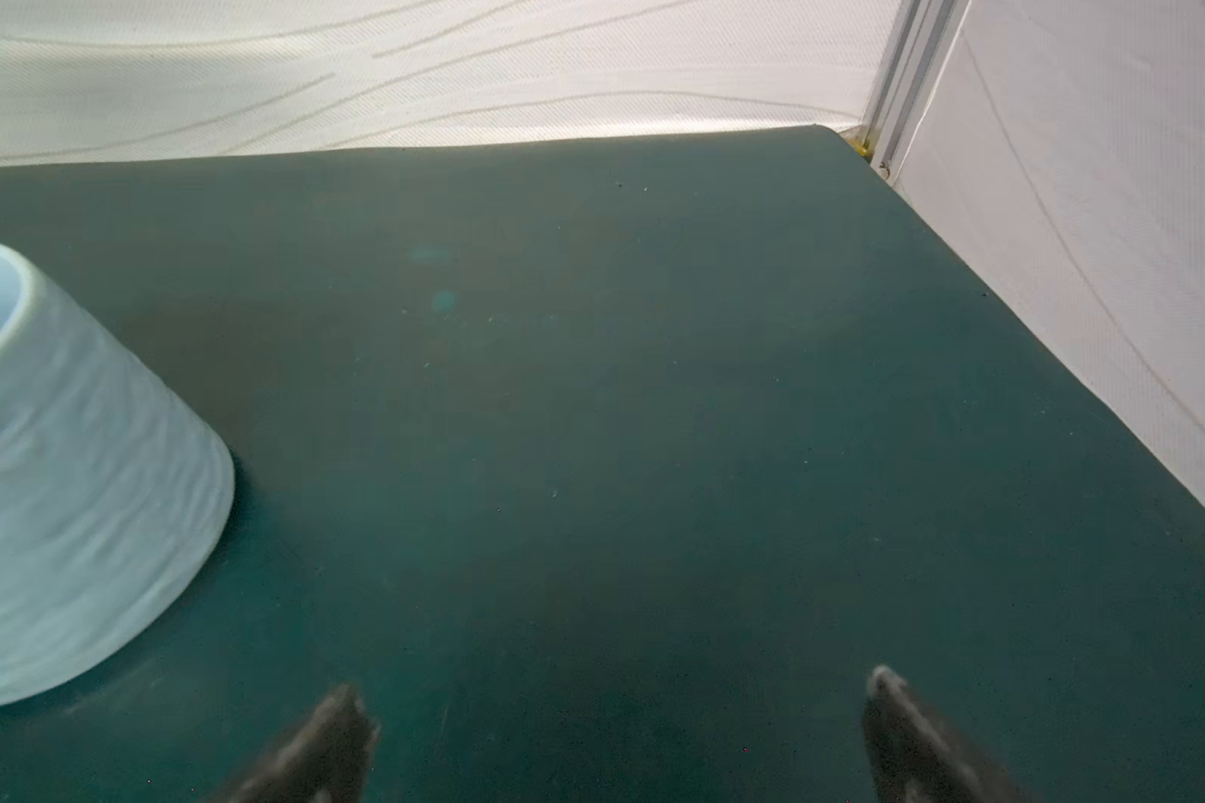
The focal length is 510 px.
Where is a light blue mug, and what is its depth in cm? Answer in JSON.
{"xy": [20, 479], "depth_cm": 12.8}
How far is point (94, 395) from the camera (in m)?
0.144
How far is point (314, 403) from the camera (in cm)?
23.1
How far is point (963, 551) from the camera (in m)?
0.197
